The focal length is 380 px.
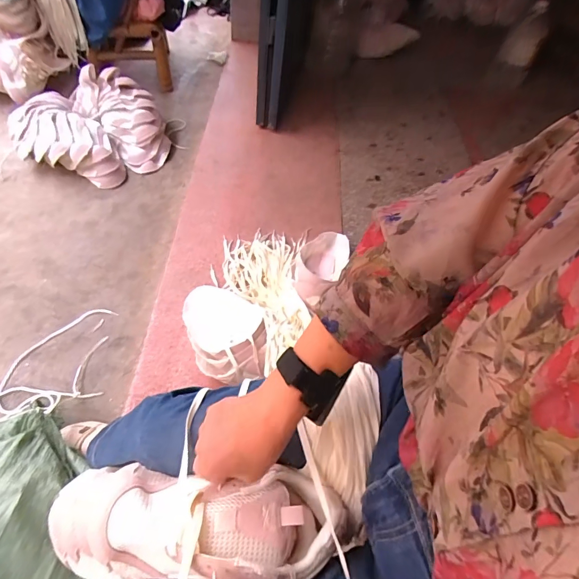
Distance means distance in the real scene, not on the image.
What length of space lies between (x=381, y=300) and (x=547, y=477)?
0.534ft

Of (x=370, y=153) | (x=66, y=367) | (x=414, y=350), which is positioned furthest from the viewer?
(x=370, y=153)

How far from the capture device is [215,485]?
38.6 cm

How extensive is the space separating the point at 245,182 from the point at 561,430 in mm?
1240

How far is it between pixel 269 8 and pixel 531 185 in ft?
3.82

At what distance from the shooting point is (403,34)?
2095 millimetres

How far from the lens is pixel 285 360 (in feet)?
1.12

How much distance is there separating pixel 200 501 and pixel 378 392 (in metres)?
0.22

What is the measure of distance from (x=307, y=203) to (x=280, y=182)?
13.9cm

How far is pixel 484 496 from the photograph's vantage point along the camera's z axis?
0.21 m

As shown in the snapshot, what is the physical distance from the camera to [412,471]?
30.7 centimetres

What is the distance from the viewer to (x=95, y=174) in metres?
1.21

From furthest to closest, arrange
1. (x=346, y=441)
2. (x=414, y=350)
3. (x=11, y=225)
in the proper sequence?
(x=11, y=225) > (x=346, y=441) > (x=414, y=350)

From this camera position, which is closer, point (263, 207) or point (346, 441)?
point (346, 441)

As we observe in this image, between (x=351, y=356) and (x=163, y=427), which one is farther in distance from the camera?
(x=163, y=427)

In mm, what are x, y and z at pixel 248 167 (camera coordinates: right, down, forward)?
(-145, -437, 1326)

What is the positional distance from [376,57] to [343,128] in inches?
35.94

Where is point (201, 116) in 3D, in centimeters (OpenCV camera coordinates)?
(-36.7, -72.4, 154.1)

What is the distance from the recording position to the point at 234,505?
369 mm

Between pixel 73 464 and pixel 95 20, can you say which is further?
pixel 95 20

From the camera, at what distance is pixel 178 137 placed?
141.5 cm

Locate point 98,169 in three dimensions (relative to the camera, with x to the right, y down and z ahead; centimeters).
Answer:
(-61.6, -39.0, 120.5)

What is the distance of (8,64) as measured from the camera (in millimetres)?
1304
